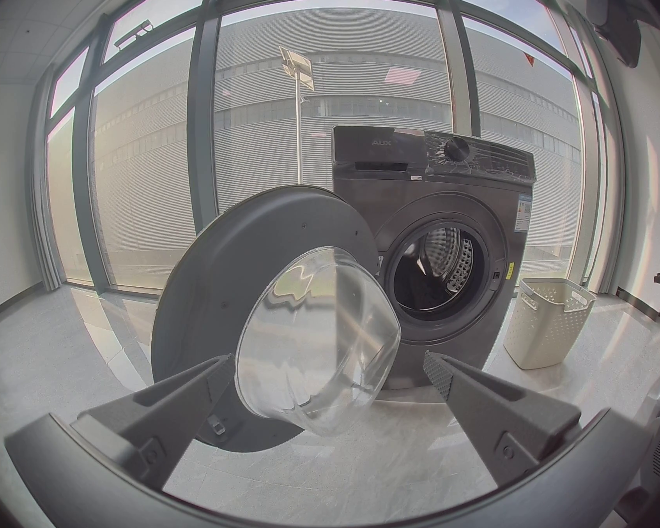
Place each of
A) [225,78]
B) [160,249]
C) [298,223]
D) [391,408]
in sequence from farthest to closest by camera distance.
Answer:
[160,249]
[225,78]
[391,408]
[298,223]

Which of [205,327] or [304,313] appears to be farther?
[304,313]

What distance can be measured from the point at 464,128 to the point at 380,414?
4.401ft

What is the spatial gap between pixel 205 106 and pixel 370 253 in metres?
1.209

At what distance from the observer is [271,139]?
0.945m

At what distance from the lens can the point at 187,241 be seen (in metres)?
1.139

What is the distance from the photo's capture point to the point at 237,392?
0.200m

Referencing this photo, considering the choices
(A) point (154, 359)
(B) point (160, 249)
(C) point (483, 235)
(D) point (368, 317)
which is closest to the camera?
(A) point (154, 359)

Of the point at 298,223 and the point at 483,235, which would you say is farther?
the point at 483,235

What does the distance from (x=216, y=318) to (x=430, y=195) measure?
1.554ft

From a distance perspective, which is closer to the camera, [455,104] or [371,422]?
[371,422]

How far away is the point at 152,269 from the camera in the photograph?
48.33 inches

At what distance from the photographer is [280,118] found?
35.53 inches

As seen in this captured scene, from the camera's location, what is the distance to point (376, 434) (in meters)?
0.510

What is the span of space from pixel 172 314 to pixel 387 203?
433 millimetres

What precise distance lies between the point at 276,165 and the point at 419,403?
125.3 cm

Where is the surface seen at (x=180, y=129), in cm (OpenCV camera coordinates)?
(-89.1, -79.9, 87.7)

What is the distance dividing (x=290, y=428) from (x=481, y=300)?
0.605 metres

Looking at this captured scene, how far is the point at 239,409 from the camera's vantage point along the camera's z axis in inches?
8.05

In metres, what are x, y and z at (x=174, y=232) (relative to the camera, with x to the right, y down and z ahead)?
(-1.022, -0.197, 1.117)

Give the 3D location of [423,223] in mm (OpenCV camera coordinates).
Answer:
(227, -97, 458)

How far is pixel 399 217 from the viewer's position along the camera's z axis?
0.449 metres

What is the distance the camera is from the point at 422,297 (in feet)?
2.049
